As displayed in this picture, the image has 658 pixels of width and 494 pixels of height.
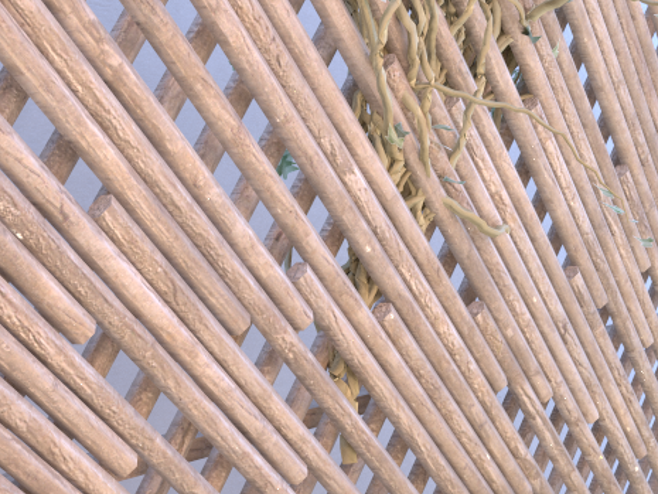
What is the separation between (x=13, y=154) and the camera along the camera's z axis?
1224 millimetres

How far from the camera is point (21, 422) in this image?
1.20m

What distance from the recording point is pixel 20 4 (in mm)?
1249

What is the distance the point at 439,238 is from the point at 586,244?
1827 mm

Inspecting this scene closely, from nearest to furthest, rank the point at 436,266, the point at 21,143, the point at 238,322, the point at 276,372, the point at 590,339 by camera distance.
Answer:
1. the point at 21,143
2. the point at 238,322
3. the point at 276,372
4. the point at 436,266
5. the point at 590,339

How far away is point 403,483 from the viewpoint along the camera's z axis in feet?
5.61

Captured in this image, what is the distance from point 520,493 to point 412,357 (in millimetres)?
412

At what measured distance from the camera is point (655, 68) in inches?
91.8

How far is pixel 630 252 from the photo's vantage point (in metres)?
2.27

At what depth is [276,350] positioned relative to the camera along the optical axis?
1.53 metres

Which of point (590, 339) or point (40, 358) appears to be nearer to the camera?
point (40, 358)

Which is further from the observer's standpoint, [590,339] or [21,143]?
[590,339]

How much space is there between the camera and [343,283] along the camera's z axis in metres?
1.61

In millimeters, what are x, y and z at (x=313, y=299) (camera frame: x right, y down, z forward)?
(-20, 66, 1570)

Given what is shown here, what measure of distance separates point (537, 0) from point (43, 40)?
0.96 m

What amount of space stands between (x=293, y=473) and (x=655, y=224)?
111cm

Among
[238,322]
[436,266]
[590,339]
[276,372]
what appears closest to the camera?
[238,322]

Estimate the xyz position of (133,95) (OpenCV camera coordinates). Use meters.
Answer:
(-0.20, -0.14, 1.35)

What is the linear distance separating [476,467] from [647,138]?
2.51 feet

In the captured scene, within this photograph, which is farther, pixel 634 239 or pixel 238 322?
pixel 634 239

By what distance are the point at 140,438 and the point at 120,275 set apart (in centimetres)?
17

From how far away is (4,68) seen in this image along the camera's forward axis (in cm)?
132

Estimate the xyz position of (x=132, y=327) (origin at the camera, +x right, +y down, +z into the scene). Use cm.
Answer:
(-21, 8, 132)
